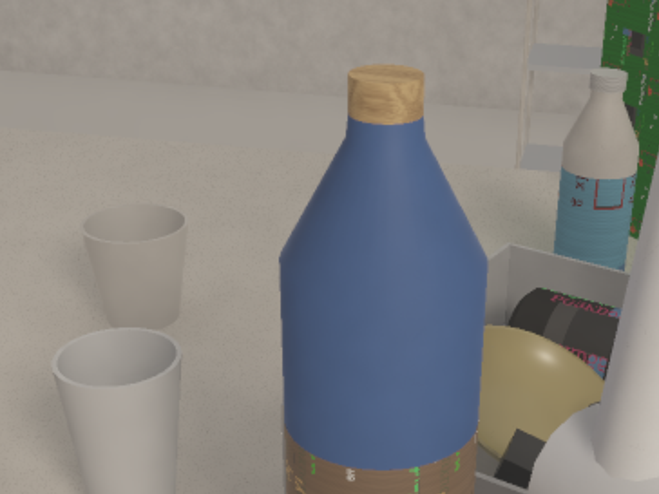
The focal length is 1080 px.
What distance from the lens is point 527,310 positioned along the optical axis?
767 millimetres

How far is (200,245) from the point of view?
3.473ft

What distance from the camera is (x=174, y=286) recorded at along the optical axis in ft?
2.926

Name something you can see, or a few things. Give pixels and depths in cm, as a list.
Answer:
- bottle (381, 418): 43.7 cm

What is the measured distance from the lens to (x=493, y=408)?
2.291 ft

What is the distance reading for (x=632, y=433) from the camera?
41.0cm

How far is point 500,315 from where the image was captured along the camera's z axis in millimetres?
883
